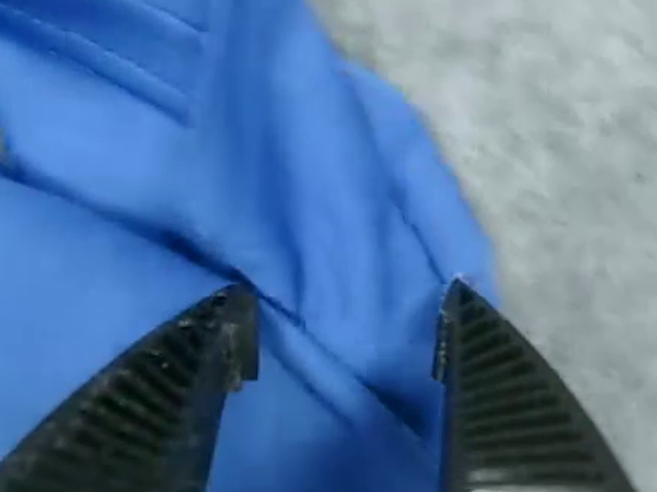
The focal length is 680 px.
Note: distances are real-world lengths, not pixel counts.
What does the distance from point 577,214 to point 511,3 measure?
48mm

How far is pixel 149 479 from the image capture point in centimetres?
8.7

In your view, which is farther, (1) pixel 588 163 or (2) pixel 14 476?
(1) pixel 588 163

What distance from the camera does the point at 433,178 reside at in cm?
14.4

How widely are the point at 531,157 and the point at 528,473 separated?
7.9 cm

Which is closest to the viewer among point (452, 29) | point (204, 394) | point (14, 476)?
point (14, 476)

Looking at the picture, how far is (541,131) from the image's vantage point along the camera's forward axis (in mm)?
148

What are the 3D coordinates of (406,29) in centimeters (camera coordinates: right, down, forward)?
(1.6, -4.4, 13.8)

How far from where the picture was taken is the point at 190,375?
0.110m

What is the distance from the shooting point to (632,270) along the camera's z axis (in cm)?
16.0

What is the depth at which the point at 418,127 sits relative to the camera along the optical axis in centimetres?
14.2

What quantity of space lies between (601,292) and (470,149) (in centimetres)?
4.6

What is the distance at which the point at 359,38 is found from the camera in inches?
5.40

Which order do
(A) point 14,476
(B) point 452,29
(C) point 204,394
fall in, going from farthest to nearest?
(B) point 452,29 → (C) point 204,394 → (A) point 14,476

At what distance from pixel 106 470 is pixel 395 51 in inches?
3.74

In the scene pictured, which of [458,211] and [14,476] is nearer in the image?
[14,476]

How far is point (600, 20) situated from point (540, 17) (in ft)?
0.042

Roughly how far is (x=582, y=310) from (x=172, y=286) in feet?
0.304

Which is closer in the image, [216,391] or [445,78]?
[216,391]

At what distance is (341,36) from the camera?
0.137m

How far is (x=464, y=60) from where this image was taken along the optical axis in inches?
5.56

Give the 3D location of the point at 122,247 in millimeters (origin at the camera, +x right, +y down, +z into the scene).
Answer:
(-41, 0, 134)

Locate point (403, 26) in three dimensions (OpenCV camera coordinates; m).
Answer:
(0.015, -0.045, 0.138)
